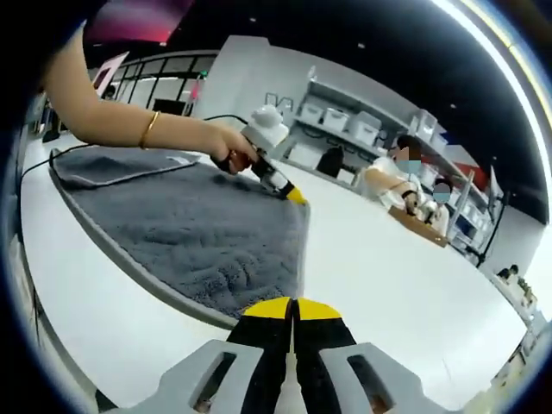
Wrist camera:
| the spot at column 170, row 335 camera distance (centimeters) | 7 |
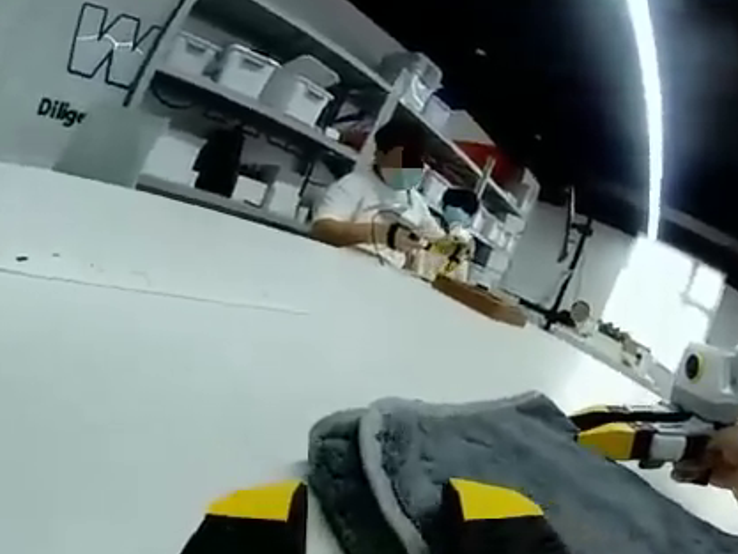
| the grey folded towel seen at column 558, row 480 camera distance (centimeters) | 16 |
